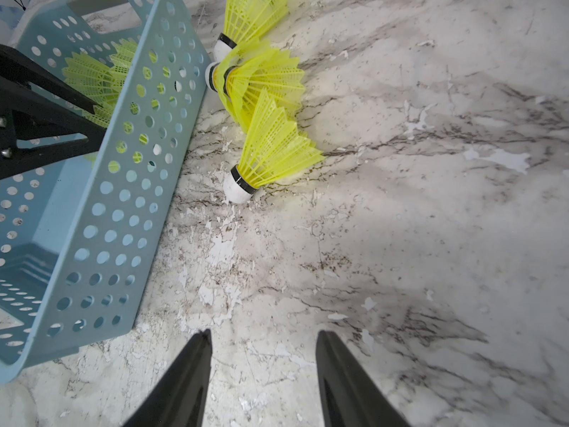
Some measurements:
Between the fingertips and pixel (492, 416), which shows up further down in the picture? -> pixel (492, 416)
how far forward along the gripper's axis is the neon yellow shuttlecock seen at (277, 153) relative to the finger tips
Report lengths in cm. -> 10 cm
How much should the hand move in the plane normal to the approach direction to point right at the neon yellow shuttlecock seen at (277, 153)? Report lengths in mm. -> 13 mm right / 49 mm up
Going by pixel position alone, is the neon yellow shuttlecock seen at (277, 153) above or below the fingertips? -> above
